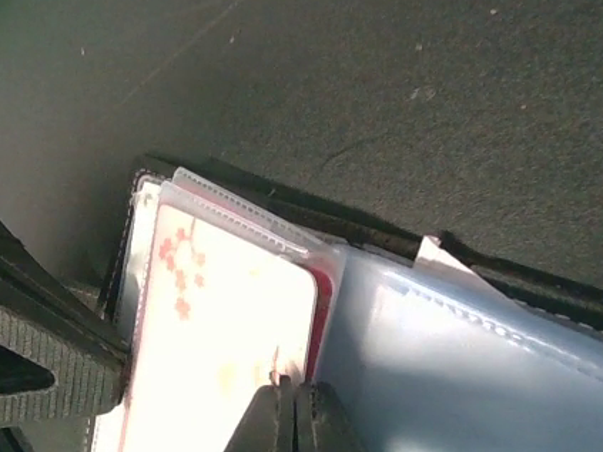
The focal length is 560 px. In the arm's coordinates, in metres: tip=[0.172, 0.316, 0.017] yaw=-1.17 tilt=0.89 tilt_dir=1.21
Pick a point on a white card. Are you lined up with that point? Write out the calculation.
White card: at (230, 307)
Spot straight below the gripper: (295, 414)
Gap right in the picture: about -0.019 m
Gap up in the picture: about 0.018 m
Picture right, in the arm's axes = (cos(yaw), sin(yaw)) = (cos(-1.17), sin(-1.17)) = (0.390, -0.921)
Picture up, in the arm's axes = (-sin(yaw), cos(yaw)) = (0.921, 0.390)
Move = gap right * picture right + gap up * picture up = -0.019 * (0.390, -0.921) + 0.018 * (0.921, 0.390) = (0.009, 0.025) m
Goal = tip + move = (0.172, 0.316) + (0.009, 0.025) = (0.181, 0.341) m
Distance to move = sqrt(0.009^2 + 0.025^2) = 0.027 m
Lined up (within 0.02 m)? 0.027 >= 0.02, so no
